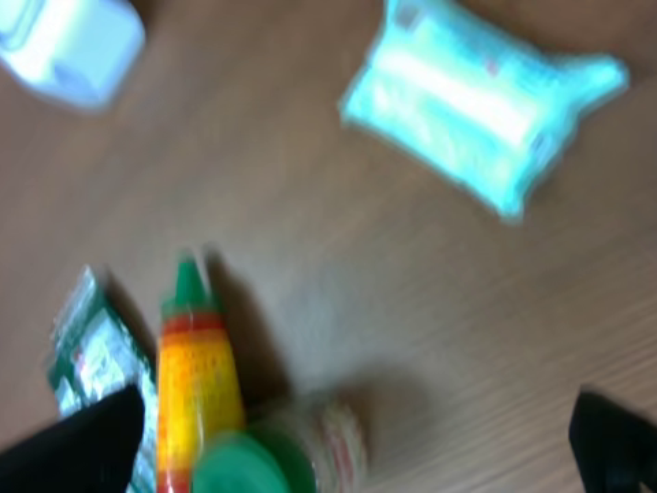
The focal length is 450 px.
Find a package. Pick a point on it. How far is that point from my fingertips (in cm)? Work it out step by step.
Where the fingertips would meet: pixel (356, 408), depth ≈ 9.5 cm
Package: pixel (460, 93), depth ≈ 21.1 cm
Ahead = object depth - fingertip depth = 21.1 - 9.5 = 11.6 cm
Right of the fingertips ≈ 4.9 cm
Down from the fingertips ≈ -10.7 cm
Total distance = √(ahead² + right² + down²) = √(11.6² + 4.9² + (-10.7)²) = 16.5 cm
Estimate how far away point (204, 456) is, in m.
0.218
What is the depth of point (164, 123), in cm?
34.7
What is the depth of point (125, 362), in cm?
34.3
